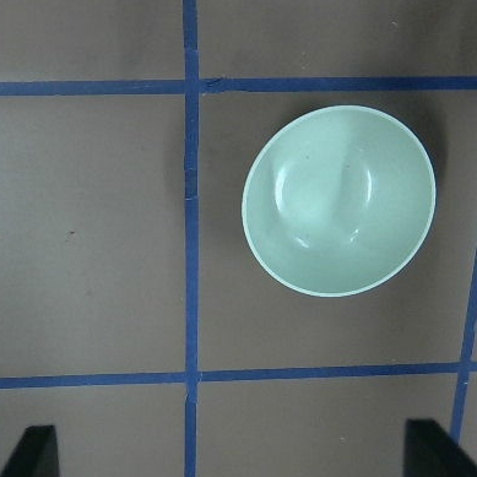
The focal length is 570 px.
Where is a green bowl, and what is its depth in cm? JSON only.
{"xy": [339, 195], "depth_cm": 44.5}
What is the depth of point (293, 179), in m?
0.440
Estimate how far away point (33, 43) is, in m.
0.405
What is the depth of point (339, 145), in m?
0.429
